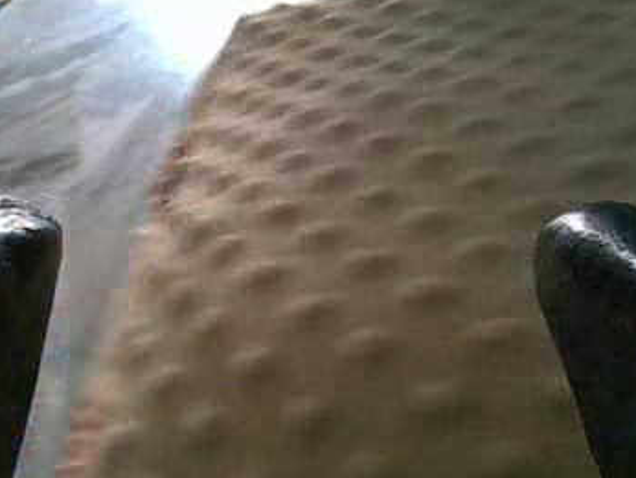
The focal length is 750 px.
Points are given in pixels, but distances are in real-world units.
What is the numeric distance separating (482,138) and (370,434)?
9.1 centimetres

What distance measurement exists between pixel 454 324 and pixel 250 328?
0.05 m

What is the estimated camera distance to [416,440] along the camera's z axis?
0.509ft

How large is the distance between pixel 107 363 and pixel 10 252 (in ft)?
0.37

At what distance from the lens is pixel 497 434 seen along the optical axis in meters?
0.15

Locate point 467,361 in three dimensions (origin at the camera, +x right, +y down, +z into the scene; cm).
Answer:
(3.1, 2.5, 15.9)

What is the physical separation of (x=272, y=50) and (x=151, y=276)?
13.1cm

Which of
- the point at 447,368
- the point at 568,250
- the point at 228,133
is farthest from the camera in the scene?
the point at 228,133

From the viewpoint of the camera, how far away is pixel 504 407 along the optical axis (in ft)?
0.50

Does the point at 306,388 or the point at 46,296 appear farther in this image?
the point at 306,388

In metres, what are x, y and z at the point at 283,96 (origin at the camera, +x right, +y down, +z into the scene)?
(-0.012, -0.050, 0.263)

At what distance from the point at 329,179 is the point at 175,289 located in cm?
5.3

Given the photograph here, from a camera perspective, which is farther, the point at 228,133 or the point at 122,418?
the point at 228,133

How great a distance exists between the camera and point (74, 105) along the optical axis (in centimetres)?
122.0

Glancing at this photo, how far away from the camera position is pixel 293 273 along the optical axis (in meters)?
0.19

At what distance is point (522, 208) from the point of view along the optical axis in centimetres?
18.4

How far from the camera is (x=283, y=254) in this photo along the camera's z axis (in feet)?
0.63

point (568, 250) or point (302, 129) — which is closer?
point (568, 250)

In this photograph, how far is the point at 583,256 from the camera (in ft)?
0.30

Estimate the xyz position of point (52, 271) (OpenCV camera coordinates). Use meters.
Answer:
(-0.035, 0.004, 0.097)

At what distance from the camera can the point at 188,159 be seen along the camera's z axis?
0.848ft

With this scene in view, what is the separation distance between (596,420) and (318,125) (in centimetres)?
15.9

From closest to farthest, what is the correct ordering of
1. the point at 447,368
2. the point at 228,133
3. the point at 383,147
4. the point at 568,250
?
1. the point at 568,250
2. the point at 447,368
3. the point at 383,147
4. the point at 228,133
